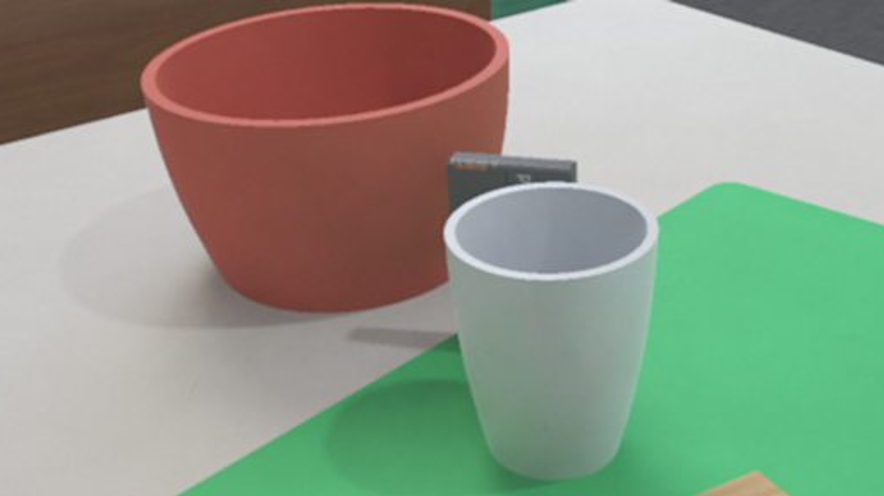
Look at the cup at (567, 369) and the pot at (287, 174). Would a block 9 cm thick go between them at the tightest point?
Nope.
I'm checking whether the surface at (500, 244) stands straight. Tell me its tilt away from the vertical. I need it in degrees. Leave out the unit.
3
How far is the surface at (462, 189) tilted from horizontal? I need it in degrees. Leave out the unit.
90
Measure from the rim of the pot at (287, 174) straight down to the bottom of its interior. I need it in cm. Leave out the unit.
7
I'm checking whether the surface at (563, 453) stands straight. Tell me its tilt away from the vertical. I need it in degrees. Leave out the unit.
11
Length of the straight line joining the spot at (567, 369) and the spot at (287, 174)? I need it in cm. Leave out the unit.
12
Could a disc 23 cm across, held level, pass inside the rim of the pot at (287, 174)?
Nope.
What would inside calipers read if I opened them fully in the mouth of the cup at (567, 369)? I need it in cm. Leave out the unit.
5
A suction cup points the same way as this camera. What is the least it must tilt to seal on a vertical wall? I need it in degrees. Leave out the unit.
28
